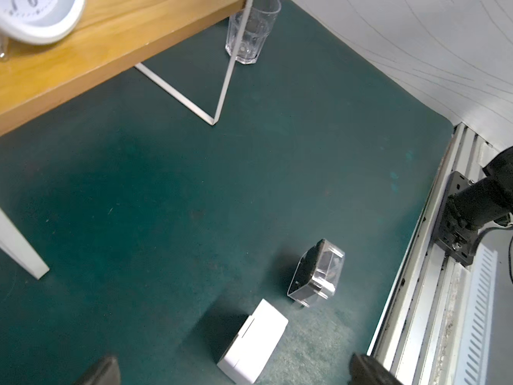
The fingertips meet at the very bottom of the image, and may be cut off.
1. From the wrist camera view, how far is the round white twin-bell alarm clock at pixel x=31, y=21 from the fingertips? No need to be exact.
roughly 18 centimeters
